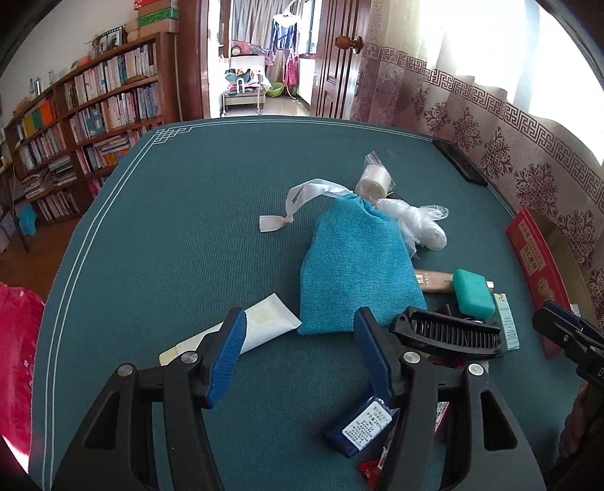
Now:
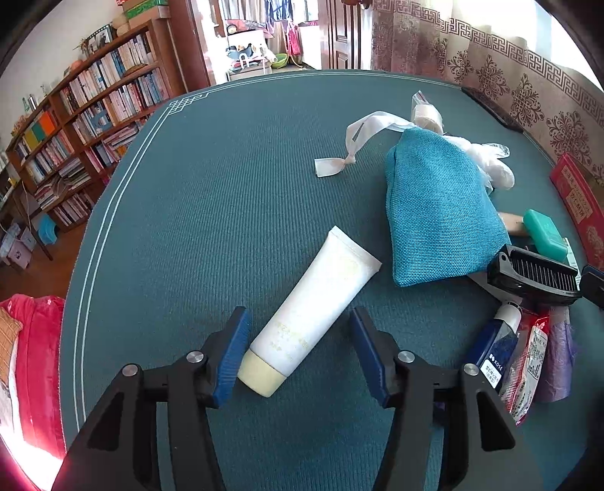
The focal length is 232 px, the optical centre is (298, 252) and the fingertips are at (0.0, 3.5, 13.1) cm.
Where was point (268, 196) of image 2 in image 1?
[220, 241]
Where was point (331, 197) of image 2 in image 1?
[267, 250]
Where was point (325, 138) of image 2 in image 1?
[284, 187]
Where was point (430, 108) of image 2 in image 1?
[379, 169]
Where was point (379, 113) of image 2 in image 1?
[317, 180]
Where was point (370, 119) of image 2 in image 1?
[307, 186]
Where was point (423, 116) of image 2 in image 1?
[369, 177]
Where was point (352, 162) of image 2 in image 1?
[289, 221]
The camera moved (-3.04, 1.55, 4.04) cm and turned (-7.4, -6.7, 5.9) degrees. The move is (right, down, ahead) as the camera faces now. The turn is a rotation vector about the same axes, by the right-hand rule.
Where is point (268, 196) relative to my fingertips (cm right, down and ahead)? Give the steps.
In image 1: (220, 241)
Lens distortion: too large to triangulate
Estimated depth ≈ 17.8 cm
Right of the camera = (x − centre x) × depth ÷ focal length = (268 − 298) × 17.8 ÷ 232 = -2.3 cm
Down from the camera = (y − centre y) × depth ÷ focal length = (196 − 252) × 17.8 ÷ 232 = -4.3 cm
Offset = (right, down, depth) − fingertips = (-2.3, -4.3, 17.8) − (0.0, 3.5, 13.1) = (-2.3, -7.8, 4.7) cm
Between the fingers? no
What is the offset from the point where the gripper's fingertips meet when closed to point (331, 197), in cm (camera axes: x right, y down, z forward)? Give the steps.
In image 1: (267, 250)
Lens distortion: small
Without the rotation = (267, 250) rotated by (7.4, 6.7, -5.9) degrees = (293, 222)
Parallax in x = 293 − 331 = -38 px
Pixels from centre = 293 − 298 = -5 px
Depth = (focal length × move right − pixels from centre × move ahead) ÷ parallax = (232 × (-3.04) − (-5) × 4.04) ÷ (-38) = (-705.28 − (-20.2)) ÷ (-38) = -685.08 ÷ (-38) = 18.0 cm
Right of the camera = (x − centre x) × depth ÷ focal length = (331 − 298) × 18.0 ÷ 232 = 2.6 cm
Down from the camera = (y − centre y) × depth ÷ focal length = (197 − 252) × 18.0 ÷ 232 = -4.3 cm
Offset = (right, down, depth) − fingertips = (2.6, -4.3, 18.0) − (0.0, 3.5, 13.1) = (2.6, -7.8, 4.9) cm
Between the fingers? no
